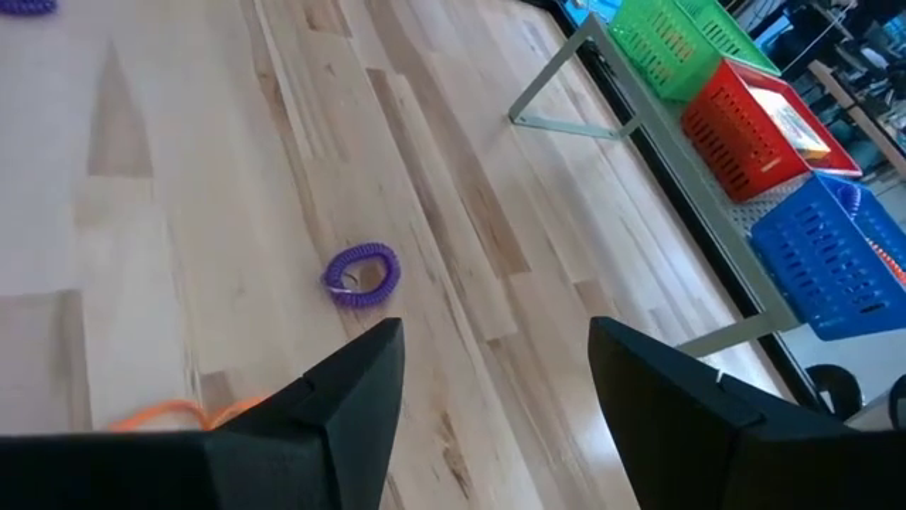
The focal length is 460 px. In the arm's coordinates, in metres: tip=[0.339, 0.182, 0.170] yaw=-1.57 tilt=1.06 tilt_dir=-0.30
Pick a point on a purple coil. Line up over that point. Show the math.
Purple coil: pixel (350, 298)
Where the gripper would land: (322, 466)
Error right in the image ≈ -0.002 m
Error up in the image ≈ 0.099 m
Image right, in the arm's axes = (cos(yaw), sin(yaw)) = (cos(-1.57), sin(-1.57)) = (0.001, -1.000)
Image up, in the arm's axes = (-sin(yaw), cos(yaw)) = (1.000, 0.001)
Move = error right × image right + error up × image up = -0.002 × (0.001, -1.000) + 0.099 × (1.000, 0.001) = (0.099, 0.002) m
Target = tip + move = (0.339, 0.182) + (0.099, 0.002) = (0.438, 0.184) m
Distance to move = √(0.099² + 0.002²) = 0.099 m
Lined up before the move (within 0.02 m)? 0.099 ≥ 0.02, so no
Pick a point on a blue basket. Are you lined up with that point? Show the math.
Blue basket: pixel (844, 292)
Where the gripper would land: (322, 466)
Error right in the image ≈ 0.273 m
Error up in the image ≈ 0.100 m
Image right, in the arm's axes = (cos(yaw), sin(yaw)) = (cos(-1.57), sin(-1.57)) = (0.001, -1.000)
Image up, in the arm's axes = (-sin(yaw), cos(yaw)) = (1.000, 0.001)
Move = error right × image right + error up × image up = 0.273 × (0.001, -1.000) + 0.100 × (1.000, 0.001) = (0.100, -0.273) m
Target = tip + move = (0.339, 0.182) + (0.100, -0.273) = (0.439, -0.091) m
Distance to move = √(0.100² + (-0.273)²) = 0.291 m
Lined up (within 0.02 m)? 0.291 ≥ 0.02, so no
